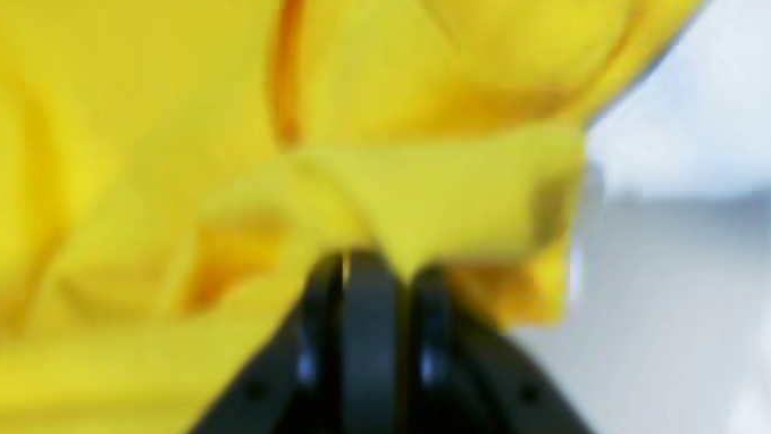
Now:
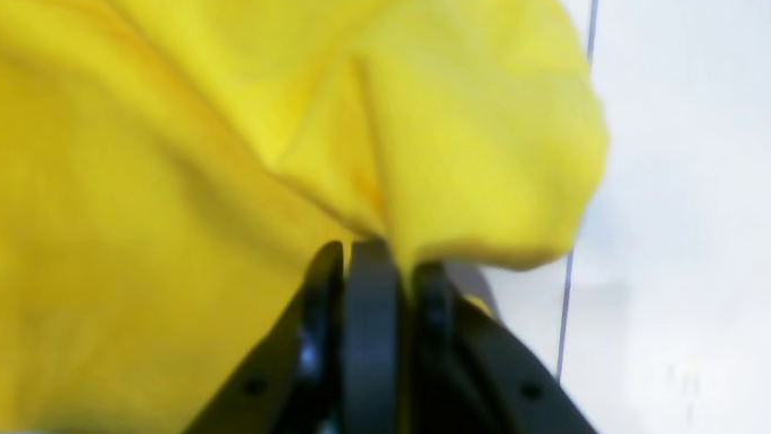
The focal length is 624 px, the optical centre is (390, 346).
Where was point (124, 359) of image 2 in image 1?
out of view
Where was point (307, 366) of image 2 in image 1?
on the gripper
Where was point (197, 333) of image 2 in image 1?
out of view
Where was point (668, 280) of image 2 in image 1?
out of view
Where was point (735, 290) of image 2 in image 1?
out of view
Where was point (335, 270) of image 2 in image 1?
on the gripper
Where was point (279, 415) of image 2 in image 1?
on the gripper
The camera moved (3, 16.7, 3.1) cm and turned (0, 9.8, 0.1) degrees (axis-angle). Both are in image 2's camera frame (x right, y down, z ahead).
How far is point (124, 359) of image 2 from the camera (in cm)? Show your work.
Same point in image 1: out of view, so can't triangulate
Depth by eye ≈ 17.6 cm
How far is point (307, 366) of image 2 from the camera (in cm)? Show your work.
Same point in image 1: it moves with the camera, so can't triangulate
Depth by eye ≈ 8.9 cm
